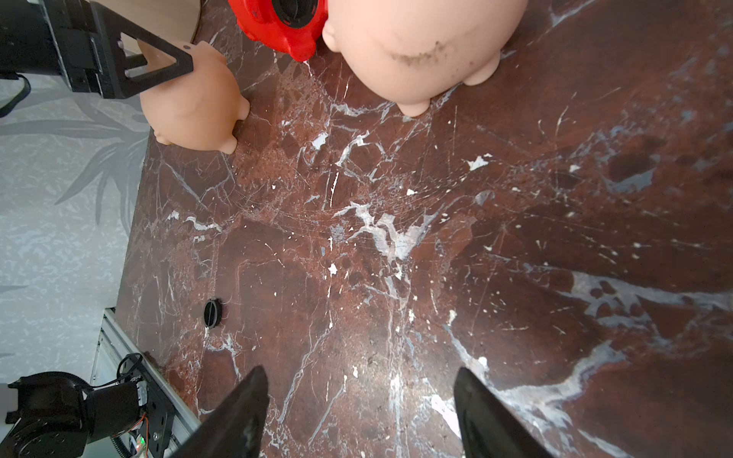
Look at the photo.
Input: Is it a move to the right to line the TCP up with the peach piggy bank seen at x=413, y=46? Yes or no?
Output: yes
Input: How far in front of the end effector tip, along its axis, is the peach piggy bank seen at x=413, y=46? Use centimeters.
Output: 10.0
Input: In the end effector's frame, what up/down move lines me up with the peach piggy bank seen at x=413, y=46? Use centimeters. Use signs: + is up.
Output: 10.8
